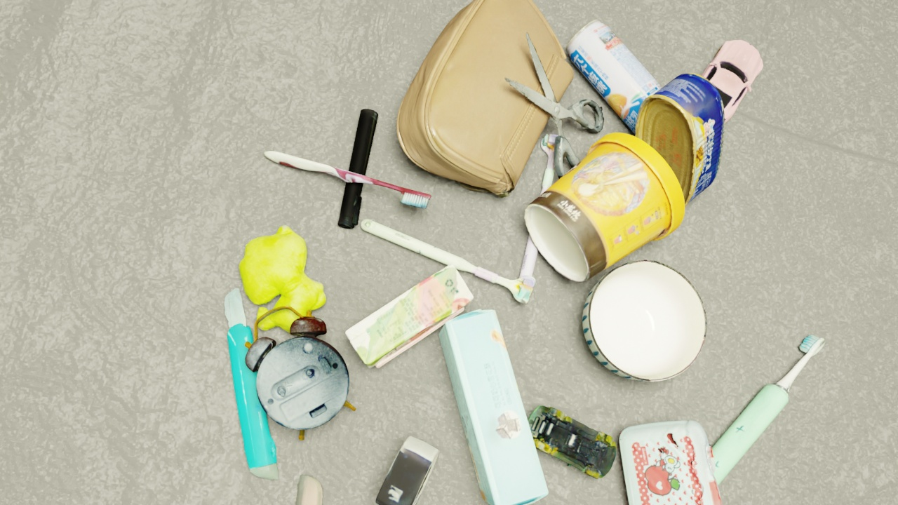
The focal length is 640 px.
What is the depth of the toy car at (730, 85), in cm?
73.9
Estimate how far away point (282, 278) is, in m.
0.620
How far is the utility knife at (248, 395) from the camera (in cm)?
61.7
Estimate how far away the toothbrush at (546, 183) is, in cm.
68.5
